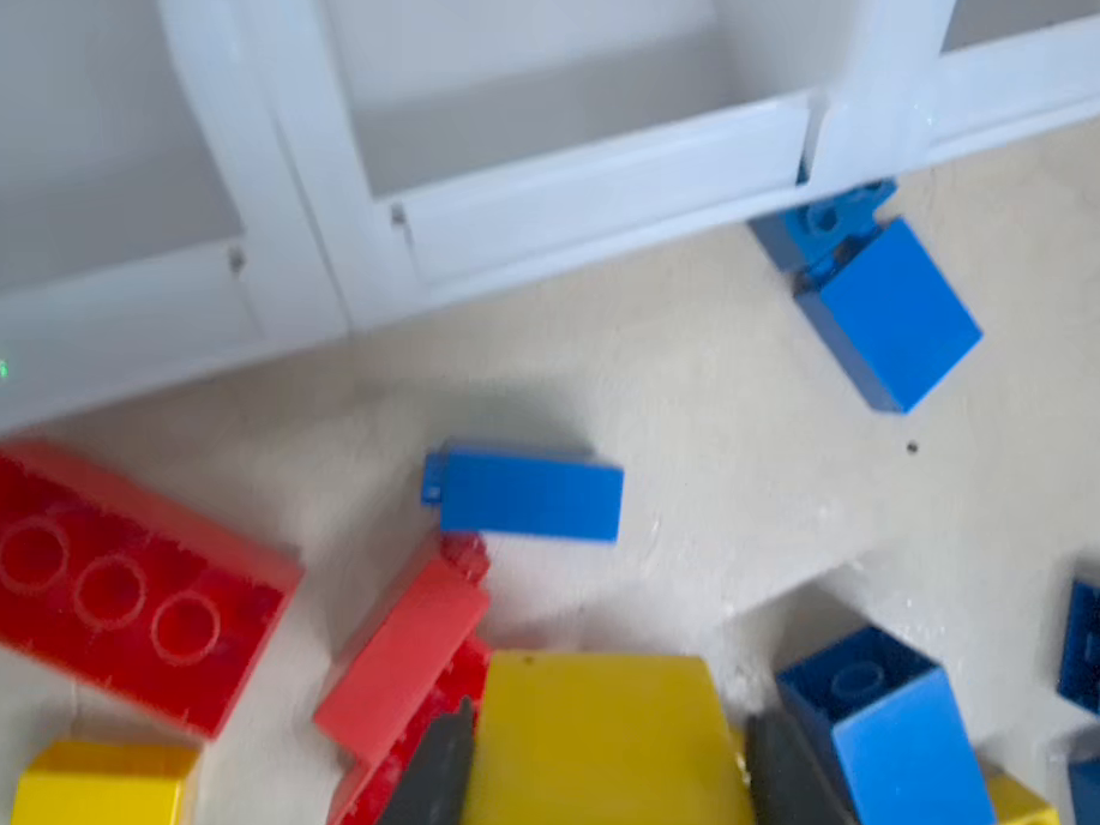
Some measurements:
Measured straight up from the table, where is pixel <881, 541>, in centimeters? It's 0.0 cm up.
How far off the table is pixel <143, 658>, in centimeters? Its height is 2.0 cm.
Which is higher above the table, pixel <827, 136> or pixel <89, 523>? It's pixel <827, 136>.
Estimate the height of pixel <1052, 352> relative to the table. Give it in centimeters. Its height is 0.0 cm.
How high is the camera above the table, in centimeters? It's 20.4 cm up.
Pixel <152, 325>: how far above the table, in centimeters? Its height is 3.9 cm.
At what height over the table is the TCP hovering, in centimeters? The tips are 10.9 cm up.
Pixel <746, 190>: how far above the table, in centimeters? Its height is 3.7 cm.
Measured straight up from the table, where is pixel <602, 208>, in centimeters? Its height is 4.0 cm.
